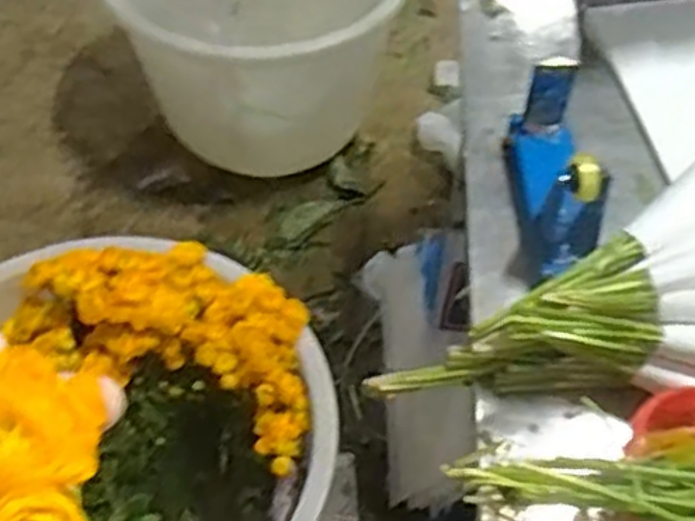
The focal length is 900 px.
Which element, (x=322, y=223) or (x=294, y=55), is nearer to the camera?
(x=294, y=55)

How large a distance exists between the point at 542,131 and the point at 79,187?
50.23 inches

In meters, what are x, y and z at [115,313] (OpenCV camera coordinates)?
(-0.299, 0.070, 1.192)

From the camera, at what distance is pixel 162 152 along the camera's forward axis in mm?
1921

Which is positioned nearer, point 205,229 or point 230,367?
point 230,367

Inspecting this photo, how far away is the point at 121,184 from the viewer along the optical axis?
193.0cm

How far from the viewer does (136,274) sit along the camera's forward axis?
1.221 meters

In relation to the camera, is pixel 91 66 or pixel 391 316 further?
pixel 91 66

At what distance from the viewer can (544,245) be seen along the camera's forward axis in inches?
32.80

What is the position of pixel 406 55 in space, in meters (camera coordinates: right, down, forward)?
(0.125, -0.426, 1.894)

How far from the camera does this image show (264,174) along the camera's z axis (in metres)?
1.907

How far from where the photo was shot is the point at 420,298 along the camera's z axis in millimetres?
1354

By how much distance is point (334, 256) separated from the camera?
1841 mm

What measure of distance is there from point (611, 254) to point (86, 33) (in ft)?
5.772

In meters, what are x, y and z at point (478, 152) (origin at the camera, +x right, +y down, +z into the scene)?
(0.137, -0.113, 0.942)

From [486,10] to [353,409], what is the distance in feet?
2.597

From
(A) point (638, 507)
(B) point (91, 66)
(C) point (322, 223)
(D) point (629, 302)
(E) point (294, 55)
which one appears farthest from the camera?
(B) point (91, 66)

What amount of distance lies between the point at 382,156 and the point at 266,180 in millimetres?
269

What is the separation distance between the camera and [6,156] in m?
1.959

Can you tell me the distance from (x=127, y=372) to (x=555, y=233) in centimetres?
67.6

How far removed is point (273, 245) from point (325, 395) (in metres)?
0.747

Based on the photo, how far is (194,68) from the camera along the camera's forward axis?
1569 mm

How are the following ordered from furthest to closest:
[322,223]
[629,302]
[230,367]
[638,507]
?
[322,223]
[230,367]
[629,302]
[638,507]
